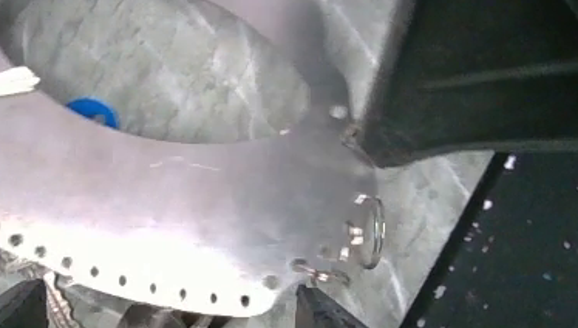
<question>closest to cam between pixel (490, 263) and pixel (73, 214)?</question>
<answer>Pixel (73, 214).</answer>
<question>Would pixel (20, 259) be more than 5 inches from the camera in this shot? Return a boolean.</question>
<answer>True</answer>
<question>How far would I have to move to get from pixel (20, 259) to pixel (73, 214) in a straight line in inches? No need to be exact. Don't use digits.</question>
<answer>One inch.</answer>
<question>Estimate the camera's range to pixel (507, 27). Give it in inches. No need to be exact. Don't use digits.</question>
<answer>Six inches.</answer>
